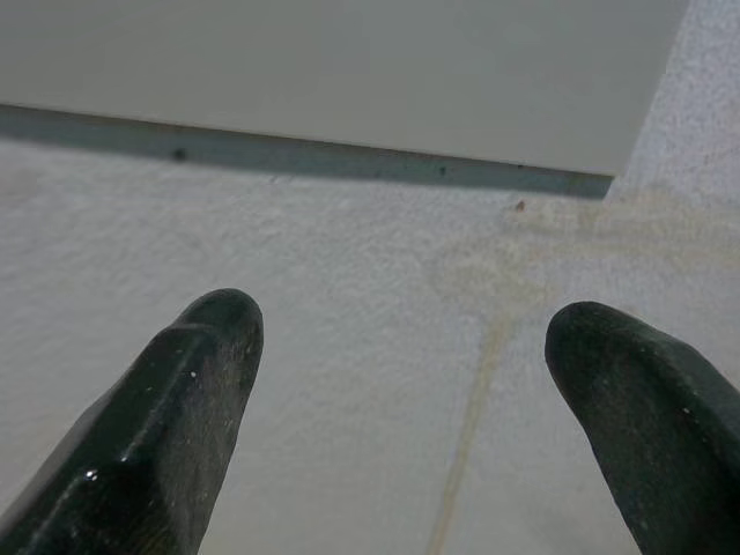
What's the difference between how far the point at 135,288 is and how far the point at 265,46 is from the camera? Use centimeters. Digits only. 2.6
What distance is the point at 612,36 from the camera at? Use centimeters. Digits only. 14.6
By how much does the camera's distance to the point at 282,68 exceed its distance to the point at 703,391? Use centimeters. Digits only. 6.7
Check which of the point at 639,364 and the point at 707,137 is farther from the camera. point at 707,137
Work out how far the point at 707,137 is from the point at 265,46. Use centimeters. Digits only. 16.0
